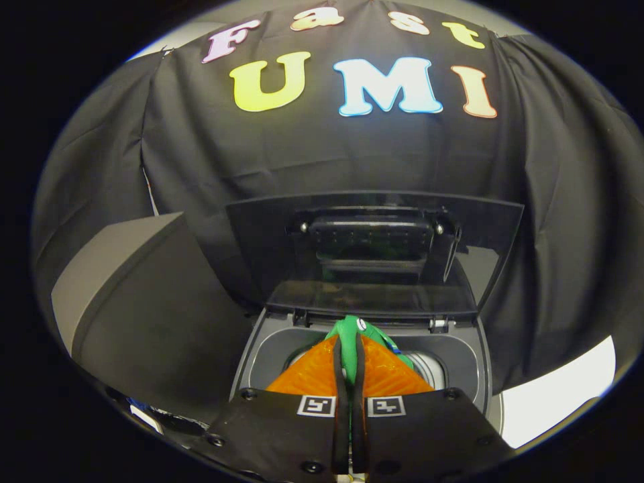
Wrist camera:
The distance from the camera to the washing machine lid near <375, 251> is 9.6 inches.
In this image, the depth of pixel <428, 286> is roughly 9.8 inches.
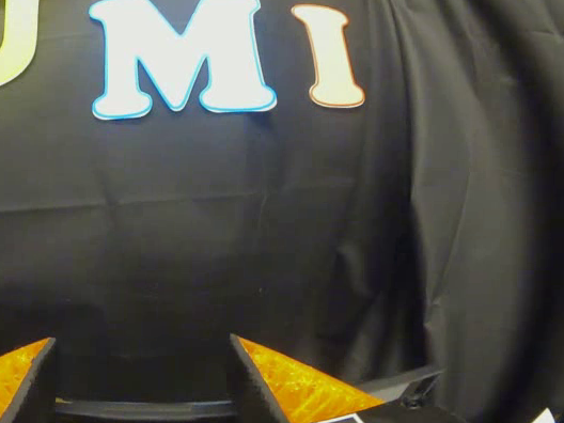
The distance from the camera to pixel <112, 5> is 20.9 inches.
In this image, the depth of the black cloth wall near <141, 236> is roughly 25.0 inches.
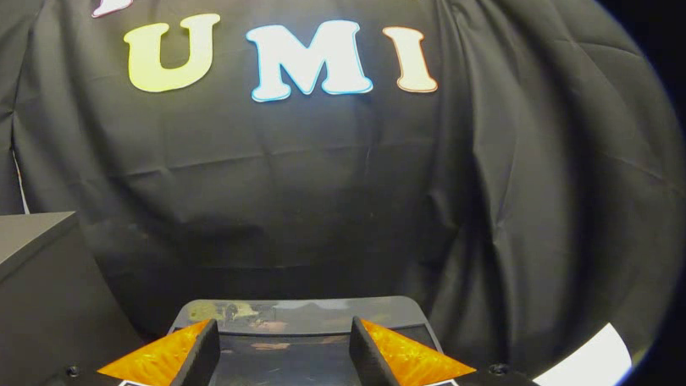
The distance from the camera to pixel <82, 309> is 7.2 inches.
In this image, the depth of pixel <264, 180> is roughly 31.2 inches.
